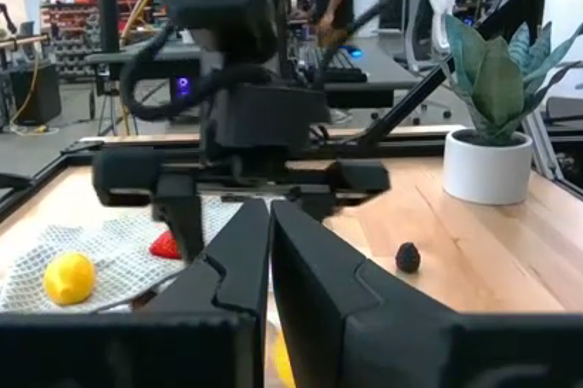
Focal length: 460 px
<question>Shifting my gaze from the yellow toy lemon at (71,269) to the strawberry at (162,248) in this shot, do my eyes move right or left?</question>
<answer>right</answer>
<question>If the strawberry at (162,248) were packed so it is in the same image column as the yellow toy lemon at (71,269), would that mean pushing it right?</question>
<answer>no</answer>
